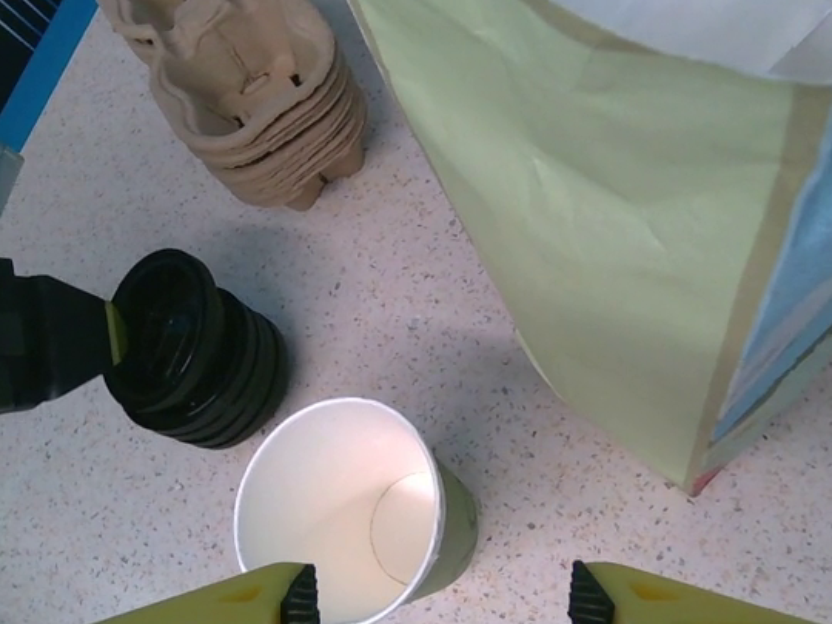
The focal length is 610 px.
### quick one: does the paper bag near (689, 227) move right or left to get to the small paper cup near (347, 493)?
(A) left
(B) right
A

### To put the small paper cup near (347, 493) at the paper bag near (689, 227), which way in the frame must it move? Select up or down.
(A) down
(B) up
B

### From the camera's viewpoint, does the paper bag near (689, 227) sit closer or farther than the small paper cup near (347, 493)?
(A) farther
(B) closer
B

